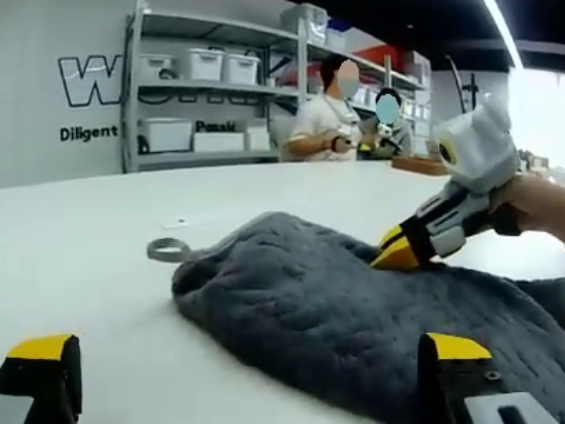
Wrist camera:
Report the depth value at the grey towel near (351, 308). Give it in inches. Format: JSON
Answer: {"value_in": 6.9}
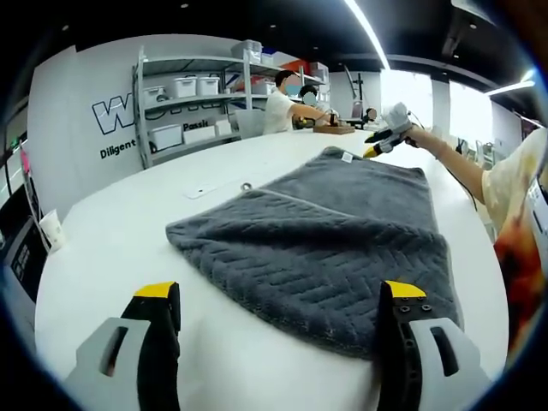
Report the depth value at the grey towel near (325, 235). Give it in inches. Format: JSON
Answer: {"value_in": 7.2}
